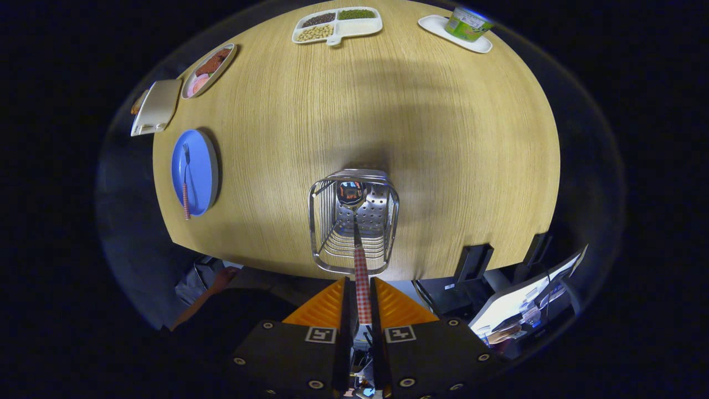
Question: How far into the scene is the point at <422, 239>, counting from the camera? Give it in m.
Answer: 0.263

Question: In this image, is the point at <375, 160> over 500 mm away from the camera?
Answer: No

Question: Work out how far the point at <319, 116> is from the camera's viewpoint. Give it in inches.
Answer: 8.5

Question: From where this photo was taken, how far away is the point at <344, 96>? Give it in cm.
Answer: 19.9

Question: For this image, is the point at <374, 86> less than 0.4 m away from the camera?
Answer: Yes

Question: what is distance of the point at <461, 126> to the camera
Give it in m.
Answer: 0.190

